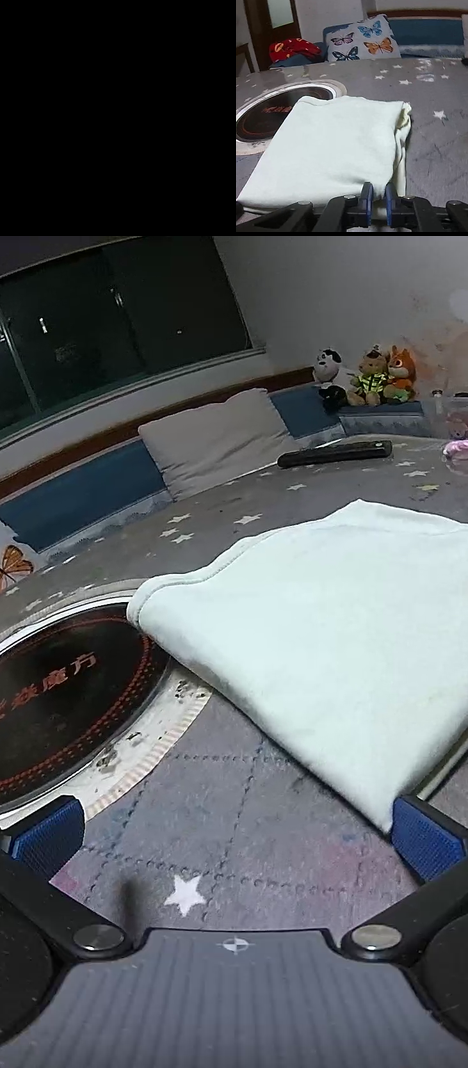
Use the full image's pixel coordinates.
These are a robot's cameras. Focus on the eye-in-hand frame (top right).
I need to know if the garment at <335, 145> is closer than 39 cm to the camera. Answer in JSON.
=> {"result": true}
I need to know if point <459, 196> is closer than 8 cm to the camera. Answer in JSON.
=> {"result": false}
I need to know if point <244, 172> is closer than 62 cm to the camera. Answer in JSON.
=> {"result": true}
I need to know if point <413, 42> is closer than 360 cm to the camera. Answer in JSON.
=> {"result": true}
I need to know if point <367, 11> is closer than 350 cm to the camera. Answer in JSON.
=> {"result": true}
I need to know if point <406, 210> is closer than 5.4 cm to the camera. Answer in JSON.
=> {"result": false}
